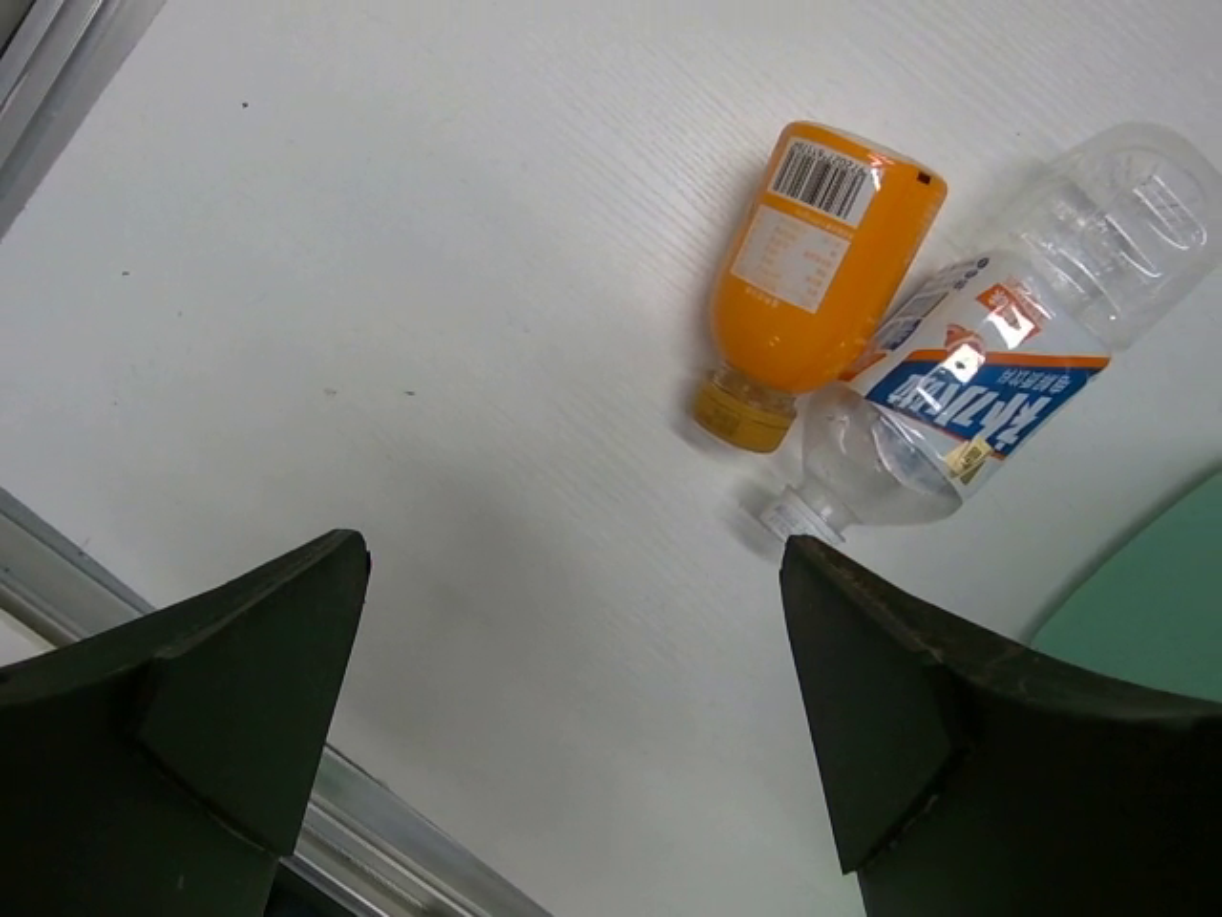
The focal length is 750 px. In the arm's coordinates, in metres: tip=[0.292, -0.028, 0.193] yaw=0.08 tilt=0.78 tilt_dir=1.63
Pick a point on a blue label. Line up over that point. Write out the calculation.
Blue label: pixel (999, 402)
Where the gripper would land: (577, 461)
Error right in the image: about 0.150 m
Error up in the image: about 0.028 m
Image right, in the arm's axes = (cos(yaw), sin(yaw)) = (cos(0.08), sin(0.08)) = (0.997, 0.080)
Image up, in the arm's axes = (-sin(yaw), cos(yaw)) = (-0.080, 0.997)
Move = error right * image right + error up * image up = 0.150 * (0.997, 0.080) + 0.028 * (-0.080, 0.997) = (0.147, 0.040) m
Target = tip + move = (0.292, -0.028) + (0.147, 0.040) = (0.439, 0.012) m
Length of the move = sqrt(0.147^2 + 0.040^2) = 0.152 m
Lined up already (within 0.02 m)? 0.152 >= 0.02, so no
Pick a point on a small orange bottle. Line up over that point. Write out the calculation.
Small orange bottle: pixel (829, 237)
Where the gripper would land: (577, 461)
Error right in the image: about 0.086 m
Error up in the image: about 0.083 m
Image right, in the arm's axes = (cos(yaw), sin(yaw)) = (cos(0.08), sin(0.08)) = (0.997, 0.080)
Image up, in the arm's axes = (-sin(yaw), cos(yaw)) = (-0.080, 0.997)
Move = error right * image right + error up * image up = 0.086 * (0.997, 0.080) + 0.083 * (-0.080, 0.997) = (0.079, 0.090) m
Target = tip + move = (0.292, -0.028) + (0.079, 0.090) = (0.371, 0.062) m
Length of the move = sqrt(0.079^2 + 0.090^2) = 0.120 m
Lined up already (within 0.02 m)? 0.120 >= 0.02, so no
